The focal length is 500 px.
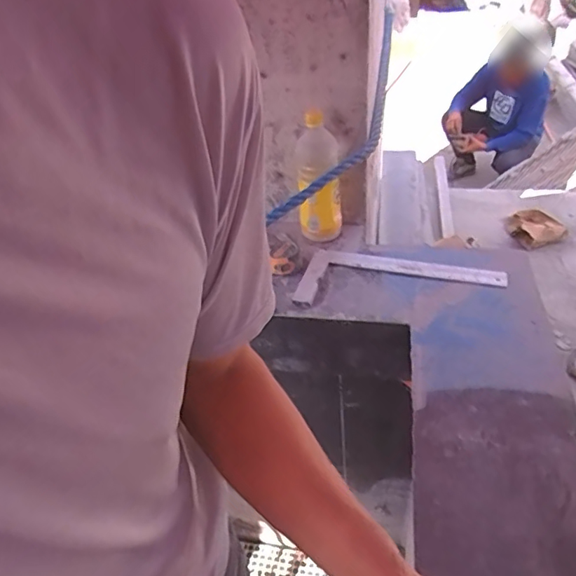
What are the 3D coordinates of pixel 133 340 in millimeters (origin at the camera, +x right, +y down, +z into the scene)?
(-67, 23, 216)

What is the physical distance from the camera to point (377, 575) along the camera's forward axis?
1.168ft

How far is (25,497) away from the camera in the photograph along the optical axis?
8.38 inches

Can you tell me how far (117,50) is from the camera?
0.179 meters

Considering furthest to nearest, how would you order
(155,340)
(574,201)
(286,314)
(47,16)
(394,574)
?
(574,201), (286,314), (394,574), (155,340), (47,16)

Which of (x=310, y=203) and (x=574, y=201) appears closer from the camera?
(x=310, y=203)

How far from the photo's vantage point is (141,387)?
0.759 feet

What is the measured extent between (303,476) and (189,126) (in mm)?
275

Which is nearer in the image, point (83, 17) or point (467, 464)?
point (83, 17)

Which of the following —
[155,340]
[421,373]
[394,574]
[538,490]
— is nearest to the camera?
[155,340]

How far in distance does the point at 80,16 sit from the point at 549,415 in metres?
0.717

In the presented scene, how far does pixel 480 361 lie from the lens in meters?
0.771

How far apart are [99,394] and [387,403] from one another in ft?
2.964

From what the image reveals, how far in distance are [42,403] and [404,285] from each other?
80.3cm

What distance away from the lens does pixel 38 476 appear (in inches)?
8.37

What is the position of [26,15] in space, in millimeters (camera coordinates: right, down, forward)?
(-84, -88, 161)

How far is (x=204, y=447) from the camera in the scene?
40.0 centimetres

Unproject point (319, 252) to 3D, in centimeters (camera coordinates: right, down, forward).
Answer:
(6.3, -7.2, 101.4)

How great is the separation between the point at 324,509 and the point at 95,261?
269 millimetres

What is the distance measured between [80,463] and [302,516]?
0.207m

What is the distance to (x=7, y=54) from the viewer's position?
0.158 meters

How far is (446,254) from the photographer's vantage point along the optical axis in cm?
104.7

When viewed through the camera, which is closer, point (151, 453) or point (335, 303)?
point (151, 453)
